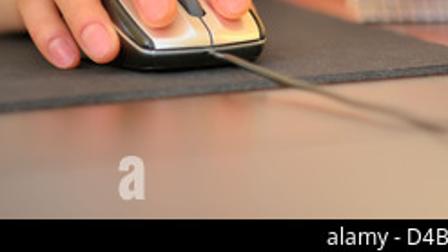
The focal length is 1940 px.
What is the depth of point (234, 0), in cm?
76.1
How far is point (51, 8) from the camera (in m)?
0.78
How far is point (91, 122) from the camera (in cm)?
68.8
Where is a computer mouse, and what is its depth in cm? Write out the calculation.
Location: (182, 29)
Endpoints: (104, 6), (263, 46)
Size in the image = sqrt((263 - 104)^2 + (46 - 6)^2) = 164 px
True size: about 6.4 cm
Distance = focal length * true size / size in the image = 1940 * 6.4 / 164 = 75.7 cm
